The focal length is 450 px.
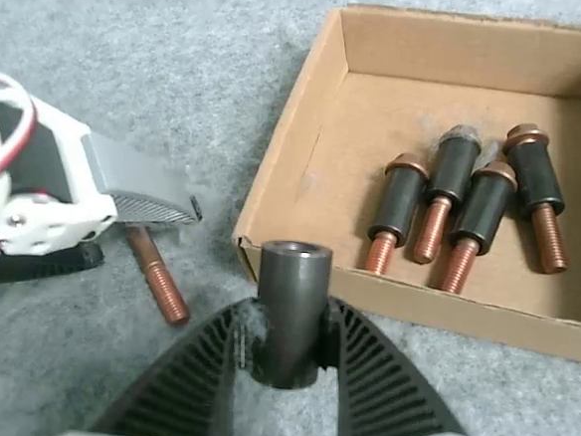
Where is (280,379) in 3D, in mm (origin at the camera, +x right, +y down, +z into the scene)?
(-3, 41, 113)

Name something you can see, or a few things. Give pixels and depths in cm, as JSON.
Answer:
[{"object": "sleeve", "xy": [292, 276], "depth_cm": 11.4}, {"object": "cardboard box", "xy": [290, 156], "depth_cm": 20.0}]

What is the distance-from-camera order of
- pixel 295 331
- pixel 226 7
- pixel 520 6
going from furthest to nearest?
1. pixel 226 7
2. pixel 520 6
3. pixel 295 331

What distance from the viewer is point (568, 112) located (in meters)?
0.23

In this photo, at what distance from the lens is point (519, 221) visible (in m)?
0.20

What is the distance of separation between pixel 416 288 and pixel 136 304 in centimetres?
11.9

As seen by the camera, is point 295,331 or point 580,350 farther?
point 580,350

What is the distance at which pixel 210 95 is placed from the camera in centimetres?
27.1

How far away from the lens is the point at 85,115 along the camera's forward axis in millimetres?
272

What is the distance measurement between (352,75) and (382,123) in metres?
0.04

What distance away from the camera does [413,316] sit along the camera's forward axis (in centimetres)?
16.9

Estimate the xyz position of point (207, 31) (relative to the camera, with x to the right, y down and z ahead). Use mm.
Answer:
(-56, -126, 310)

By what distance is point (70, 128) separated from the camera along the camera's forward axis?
0.519 ft

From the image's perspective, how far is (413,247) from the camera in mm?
195

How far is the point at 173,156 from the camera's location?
0.24 m

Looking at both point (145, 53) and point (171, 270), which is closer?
point (171, 270)

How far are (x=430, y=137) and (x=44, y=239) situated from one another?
0.589 feet

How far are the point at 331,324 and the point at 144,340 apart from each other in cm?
10.3
